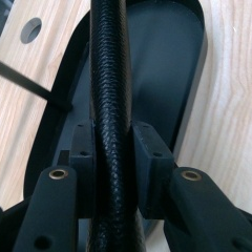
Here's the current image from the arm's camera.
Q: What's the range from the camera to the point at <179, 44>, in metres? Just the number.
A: 0.248
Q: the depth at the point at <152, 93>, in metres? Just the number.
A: 0.246
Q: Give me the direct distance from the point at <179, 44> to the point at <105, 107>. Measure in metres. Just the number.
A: 0.177
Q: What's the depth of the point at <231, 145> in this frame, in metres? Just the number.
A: 0.207
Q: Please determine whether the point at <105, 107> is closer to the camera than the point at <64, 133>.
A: yes
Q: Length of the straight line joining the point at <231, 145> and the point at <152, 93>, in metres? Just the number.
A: 0.088
